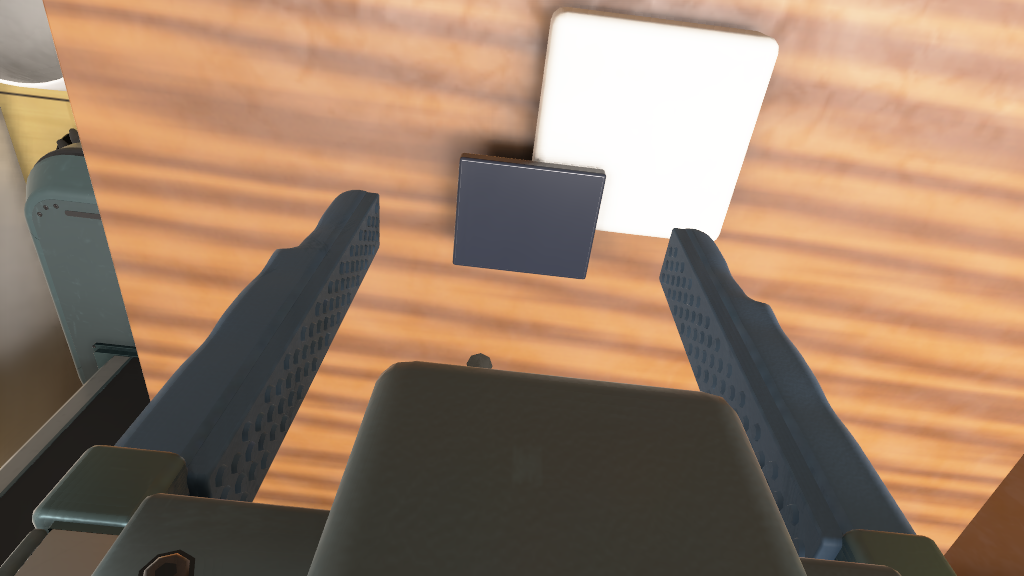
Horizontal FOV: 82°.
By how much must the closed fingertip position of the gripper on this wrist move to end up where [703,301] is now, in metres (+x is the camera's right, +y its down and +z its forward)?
(0.040, 0.018, -0.034)

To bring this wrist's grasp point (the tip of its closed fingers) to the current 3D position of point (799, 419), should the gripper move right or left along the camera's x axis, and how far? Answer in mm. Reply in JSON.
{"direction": "right", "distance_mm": 44}

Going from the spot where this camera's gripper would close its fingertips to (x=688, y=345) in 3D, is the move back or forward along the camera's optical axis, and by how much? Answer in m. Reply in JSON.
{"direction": "back", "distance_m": 0.029}

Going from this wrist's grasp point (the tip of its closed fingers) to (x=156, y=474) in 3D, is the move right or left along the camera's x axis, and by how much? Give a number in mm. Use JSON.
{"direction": "left", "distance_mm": 47}

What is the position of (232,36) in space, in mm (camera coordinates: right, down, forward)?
(-174, -156, 369)

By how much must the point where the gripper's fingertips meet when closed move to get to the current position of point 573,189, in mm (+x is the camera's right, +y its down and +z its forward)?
(35, -46, 197)

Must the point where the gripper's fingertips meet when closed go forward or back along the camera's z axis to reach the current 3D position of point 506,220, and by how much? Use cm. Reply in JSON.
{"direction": "forward", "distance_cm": 20.9}

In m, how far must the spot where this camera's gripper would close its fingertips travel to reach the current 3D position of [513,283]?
0.286

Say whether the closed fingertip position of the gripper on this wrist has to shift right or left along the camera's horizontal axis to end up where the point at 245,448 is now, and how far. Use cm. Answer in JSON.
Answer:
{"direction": "left", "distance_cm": 4.3}

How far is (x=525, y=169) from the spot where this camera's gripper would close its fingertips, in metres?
0.199

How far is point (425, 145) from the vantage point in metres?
0.401

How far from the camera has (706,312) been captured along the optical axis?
0.131 meters

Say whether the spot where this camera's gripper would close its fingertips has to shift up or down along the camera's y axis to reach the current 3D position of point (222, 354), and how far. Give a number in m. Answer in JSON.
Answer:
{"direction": "down", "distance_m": 0.025}

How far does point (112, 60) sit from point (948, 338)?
633 millimetres

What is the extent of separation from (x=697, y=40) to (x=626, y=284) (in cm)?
18.2

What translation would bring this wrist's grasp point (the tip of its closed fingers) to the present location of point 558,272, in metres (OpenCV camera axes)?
(0.028, 0.004, 0.227)

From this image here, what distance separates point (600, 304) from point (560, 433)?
1.382 feet

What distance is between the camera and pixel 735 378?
11.2cm

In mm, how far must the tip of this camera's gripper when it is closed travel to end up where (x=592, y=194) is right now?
208

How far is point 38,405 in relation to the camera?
1.368 m
